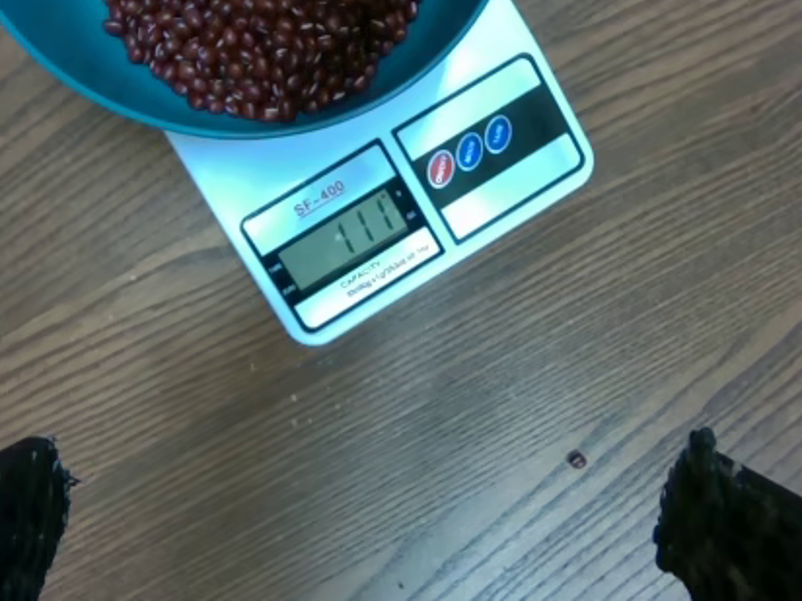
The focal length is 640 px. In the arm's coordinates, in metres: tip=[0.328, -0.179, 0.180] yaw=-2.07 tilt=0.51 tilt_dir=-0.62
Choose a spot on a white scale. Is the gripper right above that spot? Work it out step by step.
White scale: at (359, 203)
Spot straight below the gripper: (346, 347)
Offset right in the image ≈ 0.004 m
Offset up in the image ≈ 0.062 m
Image right, in the arm's axes = (cos(yaw), sin(yaw)) = (cos(-2.07), sin(-2.07)) = (-0.479, -0.878)
Image up, in the arm's axes = (-sin(yaw), cos(yaw)) = (0.878, -0.479)
Move = offset right × image right + offset up × image up = 0.004 × (-0.479, -0.878) + 0.062 × (0.878, -0.479) = (0.053, -0.033) m
New position = tip + move = (0.328, -0.179) + (0.053, -0.033) = (0.381, -0.212) m
Length of the move = √(0.053² + (-0.033)²) = 0.062 m
Lined up (within 0.02 m)? 0.062 ≥ 0.02, so no
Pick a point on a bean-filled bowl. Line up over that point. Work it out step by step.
Bean-filled bowl: at (242, 18)
Spot straight below the gripper: (346, 347)
Offset right in the image ≈ -0.040 m
Offset up in the image ≈ 0.122 m
Image right, in the arm's axes = (cos(yaw), sin(yaw)) = (cos(-2.07), sin(-2.07)) = (-0.479, -0.878)
Image up, in the arm's axes = (-sin(yaw), cos(yaw)) = (0.878, -0.479)
Move = offset right × image right + offset up × image up = -0.040 × (-0.479, -0.878) + 0.122 × (0.878, -0.479) = (0.126, -0.023) m
New position = tip + move = (0.328, -0.179) + (0.126, -0.023) = (0.454, -0.202) m
Length of the move = √(0.126² + (-0.023)²) = 0.128 m
Lined up before the move (within 0.02 m)? 0.128 ≥ 0.02, so no
